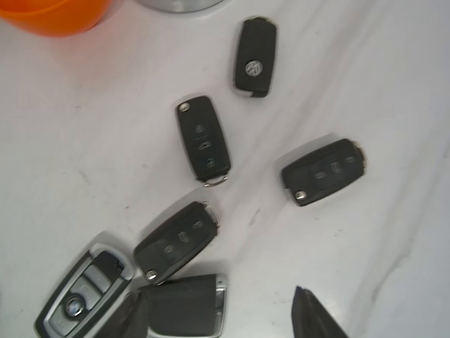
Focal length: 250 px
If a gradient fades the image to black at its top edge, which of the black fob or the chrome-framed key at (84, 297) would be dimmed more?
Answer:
The black fob.
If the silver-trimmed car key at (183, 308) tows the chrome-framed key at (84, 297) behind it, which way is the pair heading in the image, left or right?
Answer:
Right.
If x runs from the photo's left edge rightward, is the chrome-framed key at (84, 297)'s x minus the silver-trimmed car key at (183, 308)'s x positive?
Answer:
No.
